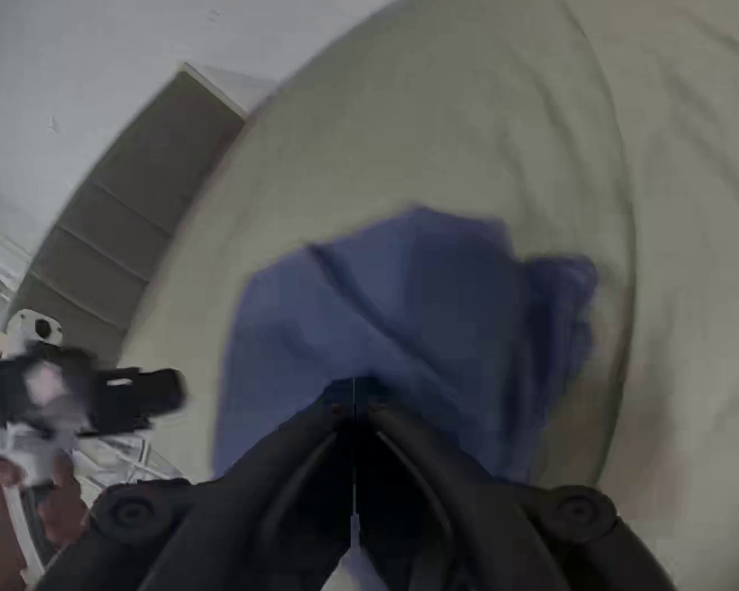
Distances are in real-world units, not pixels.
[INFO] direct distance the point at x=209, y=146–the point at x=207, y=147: 12 millimetres
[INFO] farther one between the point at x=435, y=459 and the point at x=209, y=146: the point at x=209, y=146
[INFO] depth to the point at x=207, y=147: 977 millimetres
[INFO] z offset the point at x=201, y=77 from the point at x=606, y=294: 846 millimetres
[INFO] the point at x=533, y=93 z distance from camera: 206 millimetres
